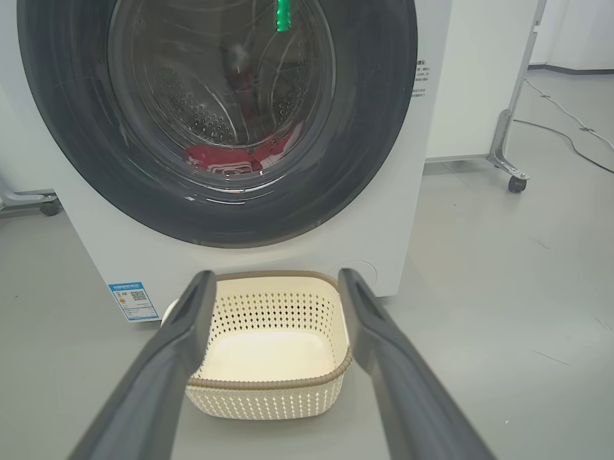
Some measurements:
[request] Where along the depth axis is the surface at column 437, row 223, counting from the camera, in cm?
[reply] 99.8
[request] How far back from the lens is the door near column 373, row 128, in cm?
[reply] 44.4
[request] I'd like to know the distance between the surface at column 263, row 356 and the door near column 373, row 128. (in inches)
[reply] 17.4
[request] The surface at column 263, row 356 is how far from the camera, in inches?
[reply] 23.1
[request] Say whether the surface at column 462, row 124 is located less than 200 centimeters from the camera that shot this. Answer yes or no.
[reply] Yes
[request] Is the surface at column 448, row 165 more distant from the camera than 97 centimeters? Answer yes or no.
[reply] Yes
